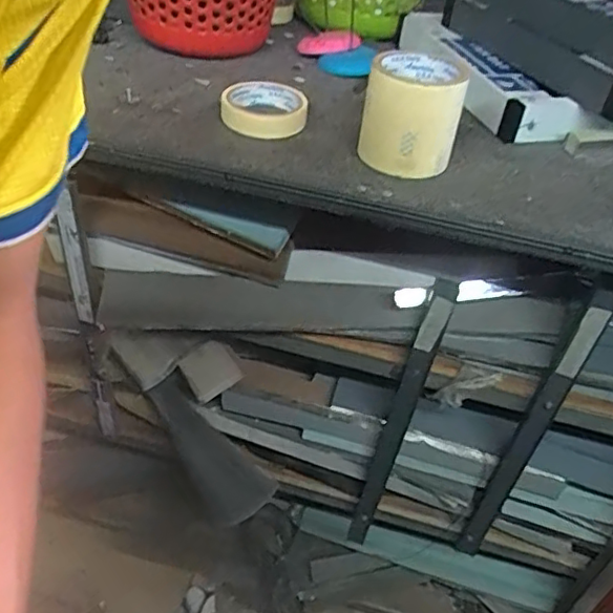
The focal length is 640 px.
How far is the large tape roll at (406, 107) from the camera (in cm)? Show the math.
Endpoints: (423, 52), (396, 177)
Actual size ≈ 12.2 cm
Size in the image = √((423 − 396)² + (177 − 52)²) = 128 px
Depth = focal length × actual size ÷ size in the image = 640 × 12.2 ÷ 128 = 61.0 cm
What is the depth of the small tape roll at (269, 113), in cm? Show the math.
Endpoints: (219, 110), (308, 110)
Actual size ≈ 9.6 cm
Size in the image = 308 − 219 = 89 px
Depth = focal length × actual size ÷ size in the image = 640 × 9.6 ÷ 89 = 69.0 cm
